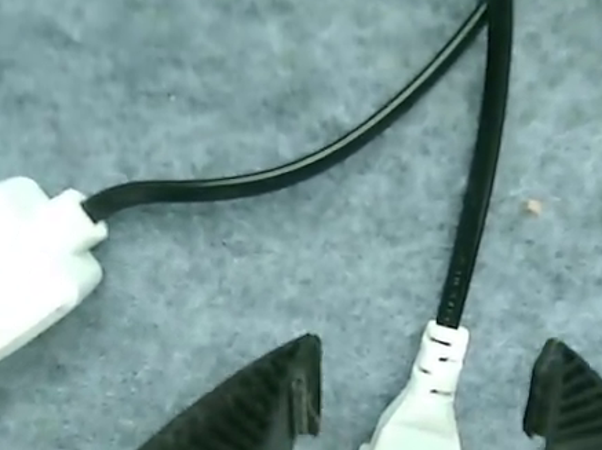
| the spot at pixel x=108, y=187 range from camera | 13.4 cm |
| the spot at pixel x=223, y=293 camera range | 13.7 cm |
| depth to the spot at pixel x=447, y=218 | 12.8 cm |
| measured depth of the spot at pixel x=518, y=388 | 13.5 cm |
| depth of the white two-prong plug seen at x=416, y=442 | 13.3 cm |
